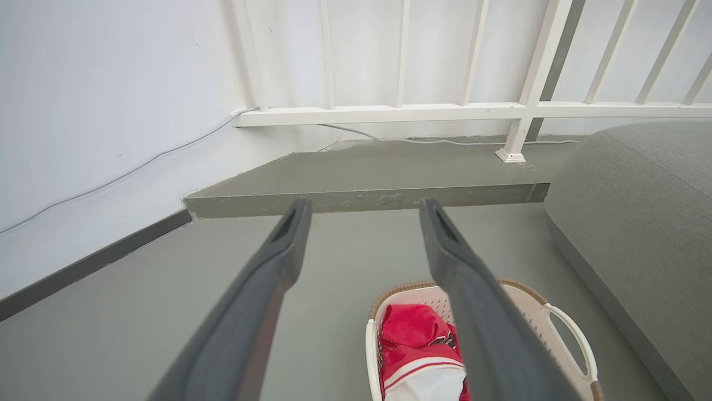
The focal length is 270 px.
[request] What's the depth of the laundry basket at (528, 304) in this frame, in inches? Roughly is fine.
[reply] 17 inches
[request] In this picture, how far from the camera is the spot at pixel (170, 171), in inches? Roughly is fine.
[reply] 27 inches
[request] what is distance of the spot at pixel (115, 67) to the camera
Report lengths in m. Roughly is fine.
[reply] 0.53 metres
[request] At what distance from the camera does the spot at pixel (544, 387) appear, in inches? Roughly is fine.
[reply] 2 inches
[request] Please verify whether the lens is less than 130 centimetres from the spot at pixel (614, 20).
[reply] Yes
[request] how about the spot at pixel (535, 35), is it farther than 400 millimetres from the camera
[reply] Yes
